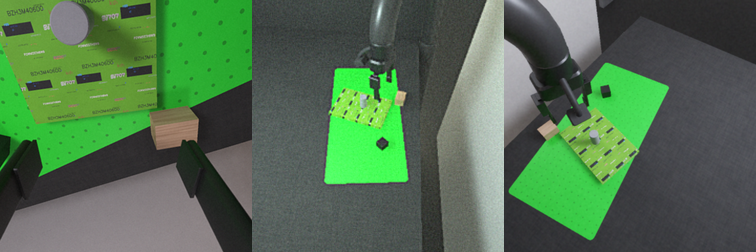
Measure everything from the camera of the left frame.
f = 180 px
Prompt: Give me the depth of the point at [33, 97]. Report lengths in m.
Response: 0.192

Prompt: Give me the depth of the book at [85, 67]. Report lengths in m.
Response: 0.181

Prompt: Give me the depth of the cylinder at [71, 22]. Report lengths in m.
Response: 0.114

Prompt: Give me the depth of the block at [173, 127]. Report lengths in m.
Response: 0.206

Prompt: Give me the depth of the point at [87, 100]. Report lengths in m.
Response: 0.200

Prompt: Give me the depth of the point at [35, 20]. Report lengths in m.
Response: 0.155

